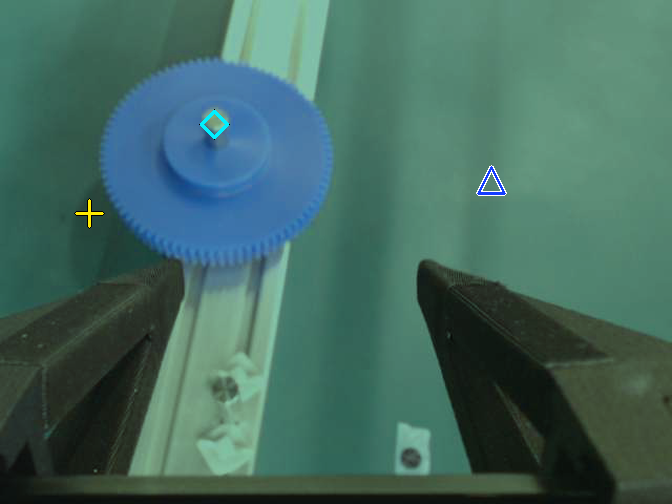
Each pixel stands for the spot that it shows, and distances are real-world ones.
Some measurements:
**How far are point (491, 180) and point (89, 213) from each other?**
248 millimeters

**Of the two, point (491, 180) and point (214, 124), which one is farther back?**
point (491, 180)

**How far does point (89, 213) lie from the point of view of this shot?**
383 millimeters

